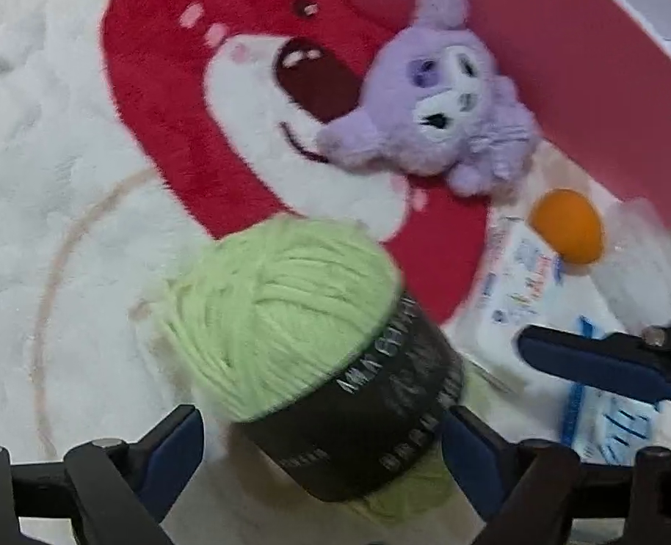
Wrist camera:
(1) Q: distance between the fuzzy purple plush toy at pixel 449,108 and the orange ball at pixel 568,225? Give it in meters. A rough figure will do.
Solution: I'd say 0.10 metres.
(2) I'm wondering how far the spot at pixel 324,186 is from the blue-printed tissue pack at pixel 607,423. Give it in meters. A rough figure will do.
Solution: Around 0.20 metres, point to point.
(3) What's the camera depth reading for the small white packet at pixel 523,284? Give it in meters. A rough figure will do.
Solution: It's 0.26 metres away.
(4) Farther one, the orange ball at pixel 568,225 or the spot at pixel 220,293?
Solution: The orange ball at pixel 568,225, it's more distant.
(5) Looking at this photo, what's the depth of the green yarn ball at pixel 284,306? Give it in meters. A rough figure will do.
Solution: 0.15 metres, roughly.
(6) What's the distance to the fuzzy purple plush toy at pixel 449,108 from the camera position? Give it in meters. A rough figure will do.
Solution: About 0.24 metres from the camera.
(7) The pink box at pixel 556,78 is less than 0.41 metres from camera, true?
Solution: yes
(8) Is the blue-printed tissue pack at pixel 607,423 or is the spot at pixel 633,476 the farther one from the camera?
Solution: The blue-printed tissue pack at pixel 607,423, by depth.
